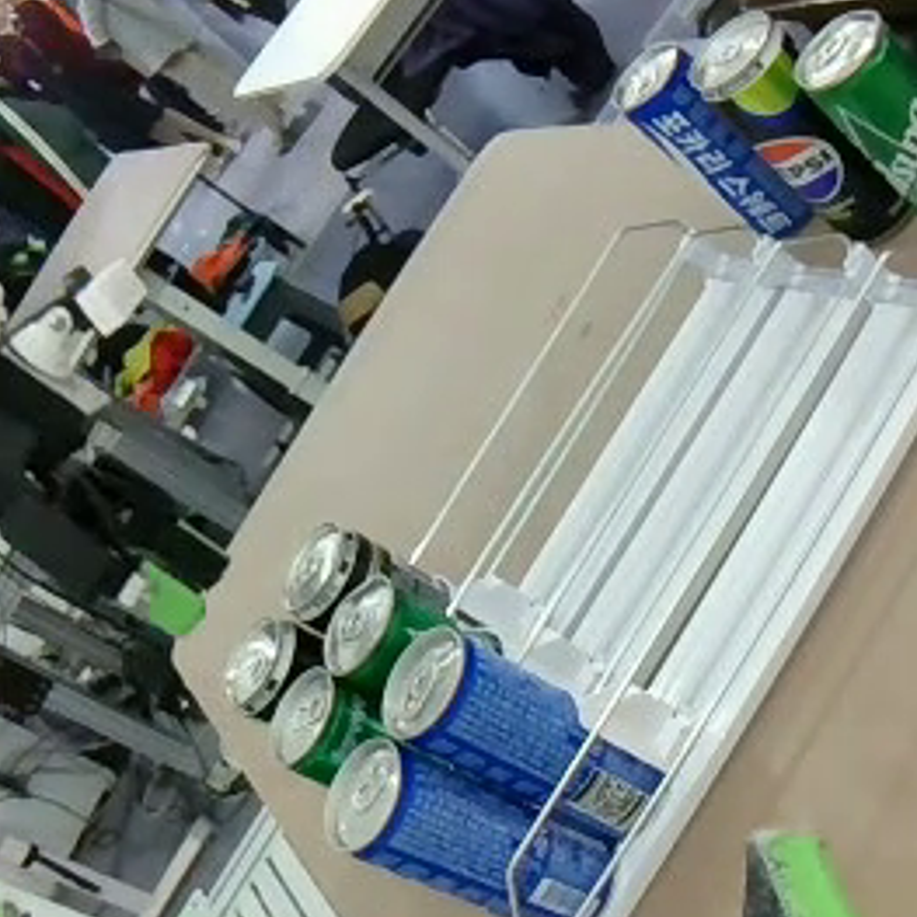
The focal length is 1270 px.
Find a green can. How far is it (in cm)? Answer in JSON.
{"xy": [326, 723], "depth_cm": 58.2}
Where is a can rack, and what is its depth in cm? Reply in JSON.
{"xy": [775, 367], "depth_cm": 67.6}
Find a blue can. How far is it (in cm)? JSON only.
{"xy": [660, 102], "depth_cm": 66.9}
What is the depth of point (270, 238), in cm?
401.5
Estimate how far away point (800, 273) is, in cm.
67.9
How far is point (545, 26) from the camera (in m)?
3.17
